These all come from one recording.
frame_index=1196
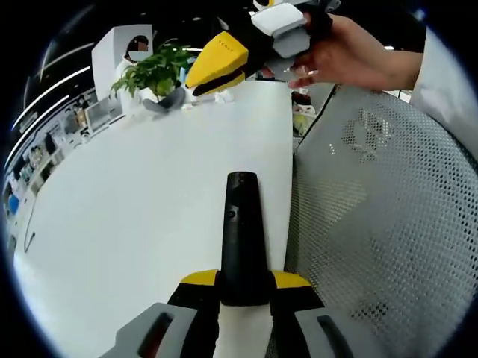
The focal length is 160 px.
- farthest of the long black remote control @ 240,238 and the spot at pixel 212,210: The spot at pixel 212,210
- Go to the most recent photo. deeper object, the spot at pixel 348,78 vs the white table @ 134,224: The white table @ 134,224
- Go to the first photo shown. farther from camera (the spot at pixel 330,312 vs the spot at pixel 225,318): The spot at pixel 225,318
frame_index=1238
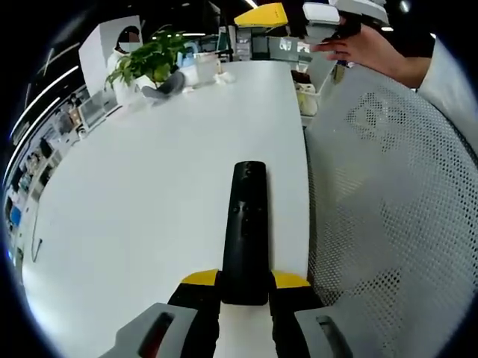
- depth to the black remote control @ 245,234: 0.116 m
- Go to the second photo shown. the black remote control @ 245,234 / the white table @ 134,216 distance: 0.147 m
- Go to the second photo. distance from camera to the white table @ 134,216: 0.161 m
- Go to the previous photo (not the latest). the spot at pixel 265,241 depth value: 0.143 m
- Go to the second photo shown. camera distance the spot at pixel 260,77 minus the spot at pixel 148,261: 0.395 m
